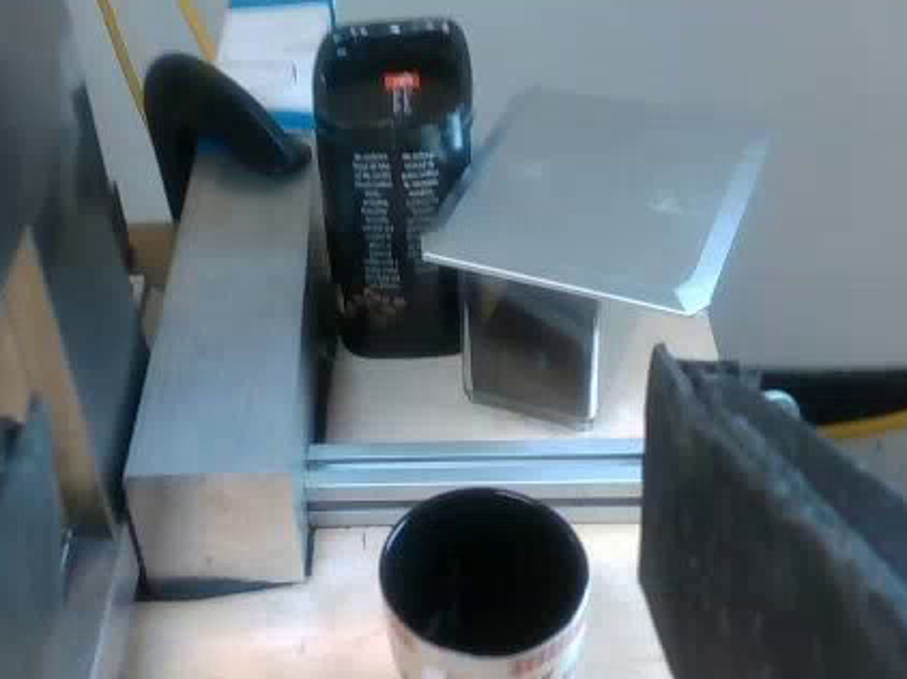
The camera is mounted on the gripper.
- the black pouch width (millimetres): 73
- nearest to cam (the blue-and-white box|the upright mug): upright mug
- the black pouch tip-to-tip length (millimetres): 190
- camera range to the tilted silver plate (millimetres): 649
